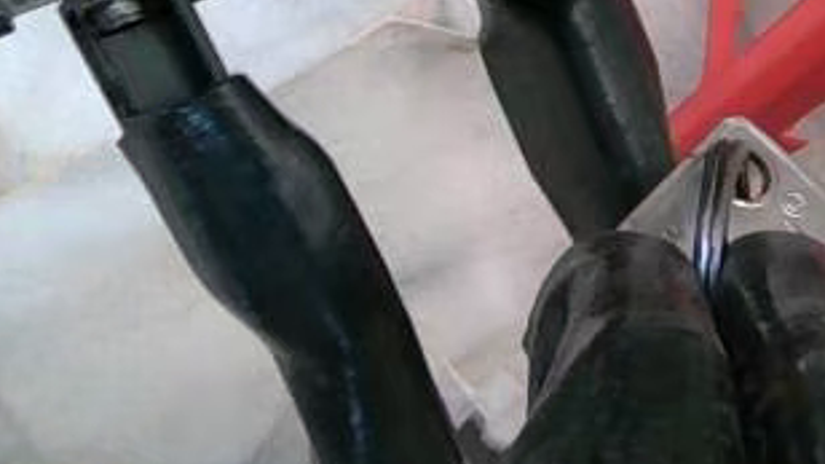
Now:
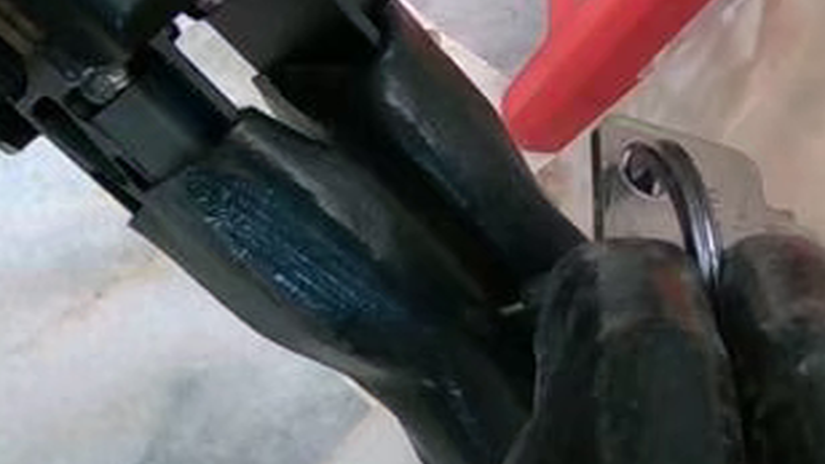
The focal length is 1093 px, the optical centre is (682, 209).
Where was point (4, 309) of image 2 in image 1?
[167, 275]
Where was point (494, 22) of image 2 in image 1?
hidden
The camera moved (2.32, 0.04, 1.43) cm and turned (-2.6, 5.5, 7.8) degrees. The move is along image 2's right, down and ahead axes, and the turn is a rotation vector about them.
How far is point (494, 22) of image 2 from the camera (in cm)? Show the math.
Match in image 1: hidden, so can't triangulate
Depth by eye ≈ 109.4 cm
